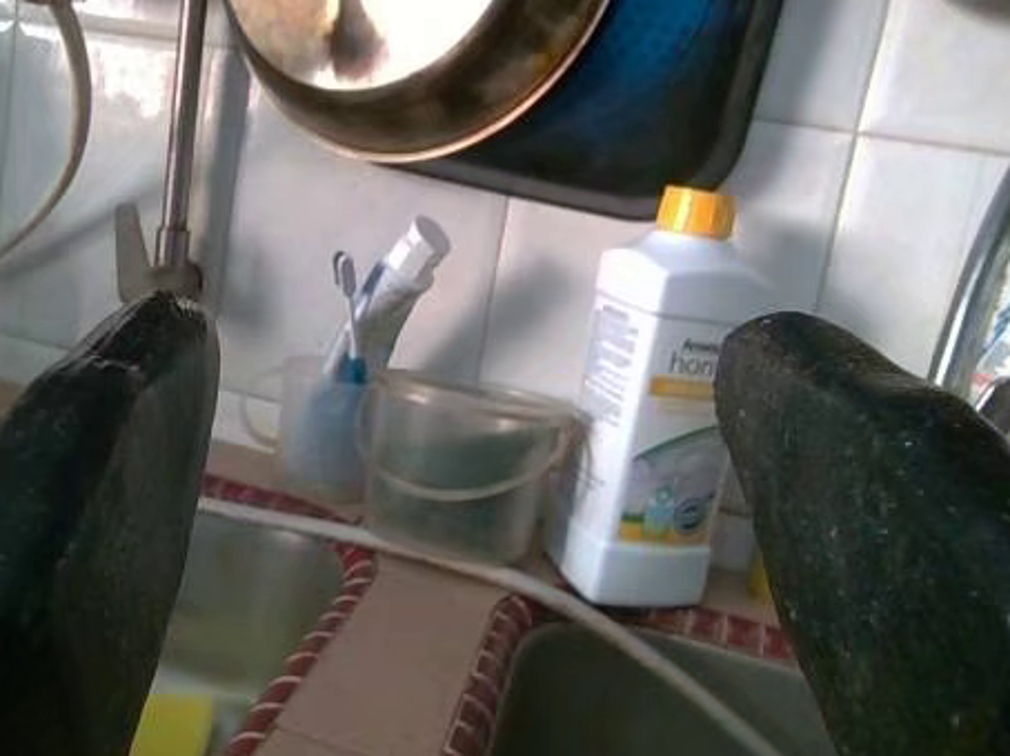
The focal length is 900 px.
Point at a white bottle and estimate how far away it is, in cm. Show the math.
Pixel: (628, 530)
Endpoints: (620, 603), (706, 191)
Apparent size = sqrt((706 - 620)^2 + (603 - 191)^2) = 421 px
Real size ≈ 22.6 cm
Distance from the camera = focal length * real size / apparent size = 900 * 22.6 / 421 = 48.3 cm
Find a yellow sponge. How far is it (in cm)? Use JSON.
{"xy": [174, 730], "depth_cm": 52.7}
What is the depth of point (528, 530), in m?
0.493
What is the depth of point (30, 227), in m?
0.642
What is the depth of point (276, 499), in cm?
56.1
